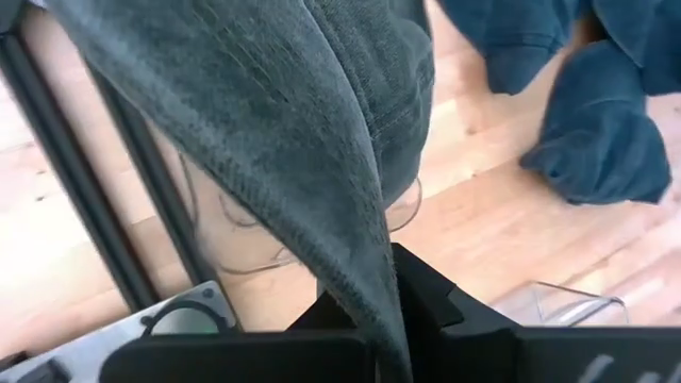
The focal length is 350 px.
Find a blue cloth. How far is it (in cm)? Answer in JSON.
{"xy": [597, 155], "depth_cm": 37.5}
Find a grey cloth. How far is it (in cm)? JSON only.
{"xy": [282, 85], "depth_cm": 6.9}
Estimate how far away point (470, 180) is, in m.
0.407
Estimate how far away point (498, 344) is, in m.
0.038
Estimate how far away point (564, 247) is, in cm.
45.7
